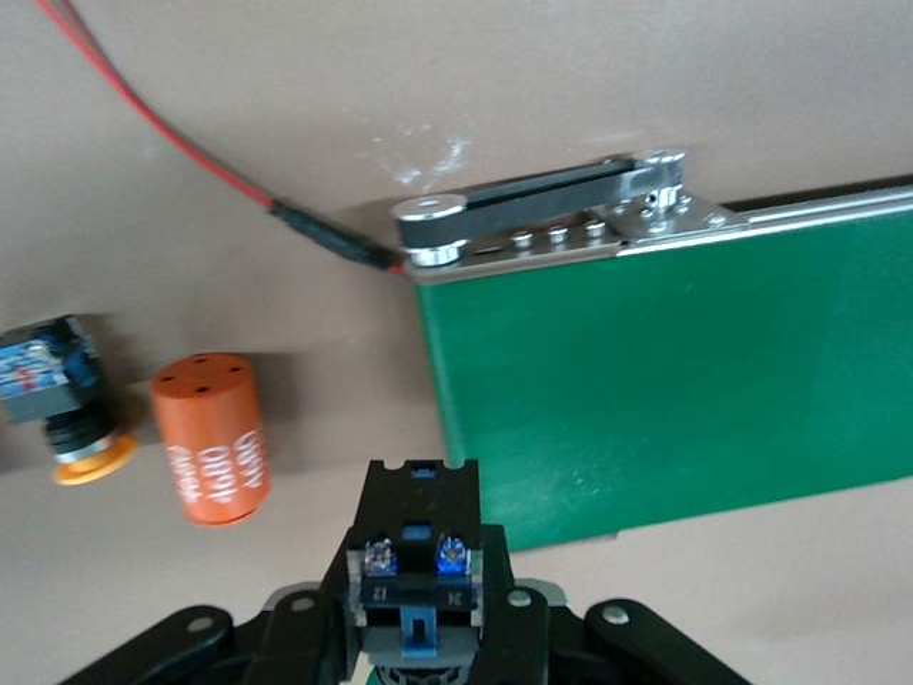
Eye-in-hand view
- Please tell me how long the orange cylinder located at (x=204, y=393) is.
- 88mm
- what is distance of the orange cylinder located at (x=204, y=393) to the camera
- 258mm
